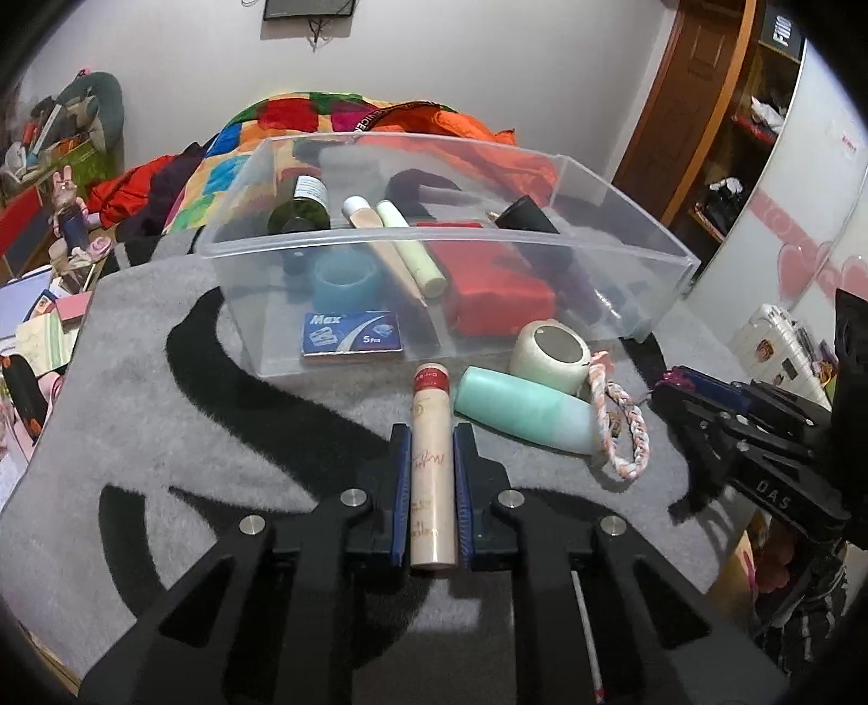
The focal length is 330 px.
[request] Is the blue tape roll at pixel (345, 275) or is the blue Max box the farther one from the camera?
[reply] The blue Max box.
[request] How much is the distance from the white tape roll at pixel (549, 353) to the blue tape roll at pixel (345, 275)?
[reply] Around 9.7 centimeters.
[request] What would the blue Max box measure tip to tip?
[reply] Around 4.1 centimeters.
